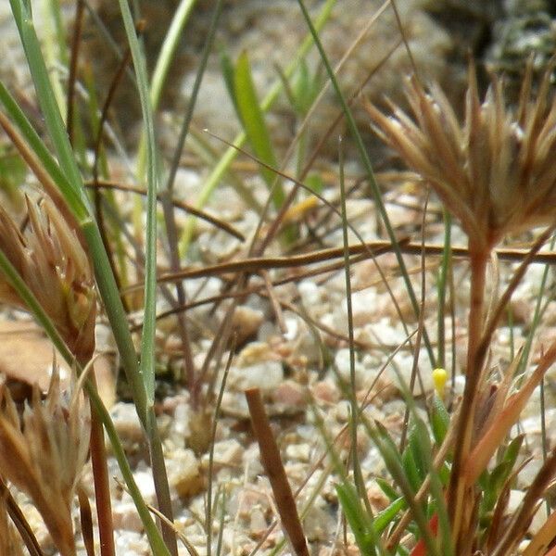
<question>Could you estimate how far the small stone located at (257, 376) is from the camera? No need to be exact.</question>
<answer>Roughly 102 mm.</answer>
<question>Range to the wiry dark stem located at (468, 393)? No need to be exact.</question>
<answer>Roughly 63 mm.</answer>
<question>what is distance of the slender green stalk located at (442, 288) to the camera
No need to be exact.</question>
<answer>Roughly 80 mm.</answer>
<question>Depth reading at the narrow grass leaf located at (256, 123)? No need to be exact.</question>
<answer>Roughly 124 mm.</answer>
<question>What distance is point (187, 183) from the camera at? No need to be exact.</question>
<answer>Roughly 149 mm.</answer>
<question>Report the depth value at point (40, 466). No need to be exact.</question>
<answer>Roughly 64 mm.</answer>
